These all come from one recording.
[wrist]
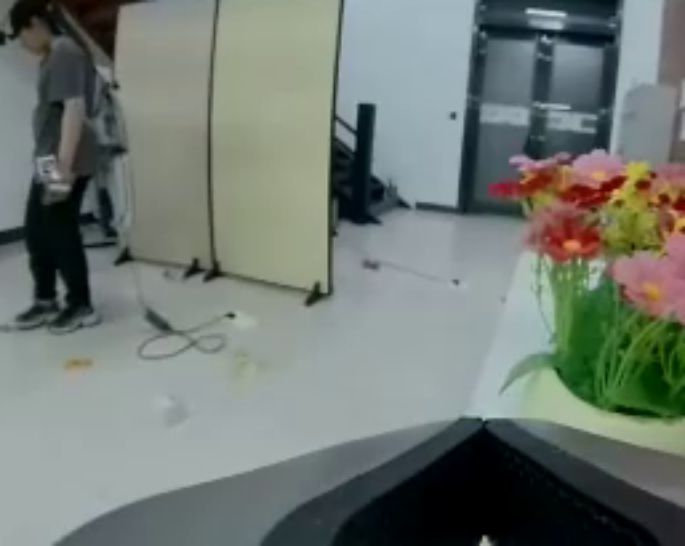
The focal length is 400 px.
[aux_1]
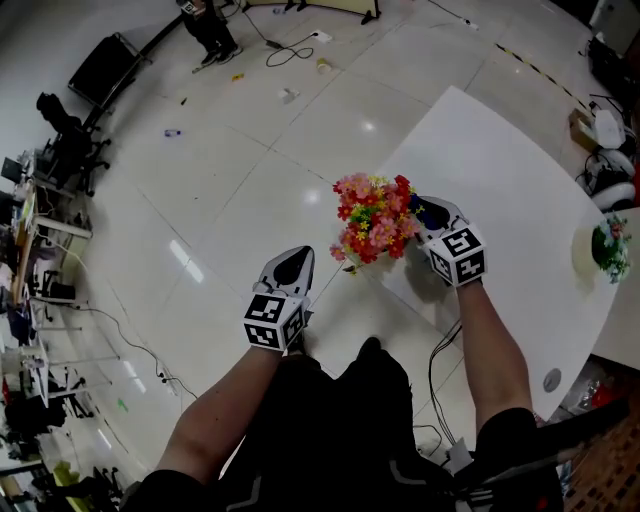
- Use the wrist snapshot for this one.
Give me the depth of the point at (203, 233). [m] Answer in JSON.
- {"estimate_m": 2.8}
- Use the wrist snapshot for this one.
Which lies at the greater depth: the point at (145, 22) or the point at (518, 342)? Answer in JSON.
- {"estimate": "point at (145, 22)"}
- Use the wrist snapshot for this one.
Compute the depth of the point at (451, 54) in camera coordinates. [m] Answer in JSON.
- {"estimate_m": 4.6}
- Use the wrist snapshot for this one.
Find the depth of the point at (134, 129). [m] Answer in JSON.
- {"estimate_m": 2.8}
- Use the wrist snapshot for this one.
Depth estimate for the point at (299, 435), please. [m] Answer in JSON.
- {"estimate_m": 1.4}
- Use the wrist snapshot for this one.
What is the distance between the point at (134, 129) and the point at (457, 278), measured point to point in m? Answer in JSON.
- {"estimate_m": 2.6}
